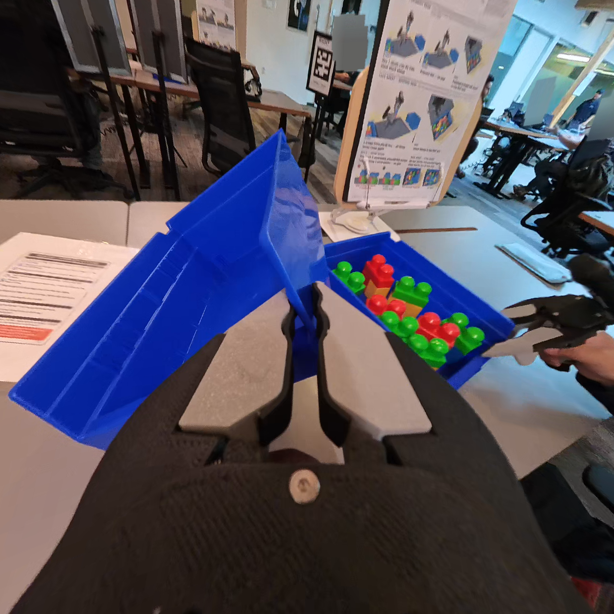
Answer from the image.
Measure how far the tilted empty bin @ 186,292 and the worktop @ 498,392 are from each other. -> About 51.4cm.
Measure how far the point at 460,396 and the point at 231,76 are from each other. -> About 168.7cm.
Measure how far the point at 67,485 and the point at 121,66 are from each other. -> About 186.5cm.
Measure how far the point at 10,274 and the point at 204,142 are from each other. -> About 168.8cm.
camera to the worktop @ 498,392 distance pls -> About 43.7cm.
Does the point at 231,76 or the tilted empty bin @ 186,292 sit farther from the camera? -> The point at 231,76.
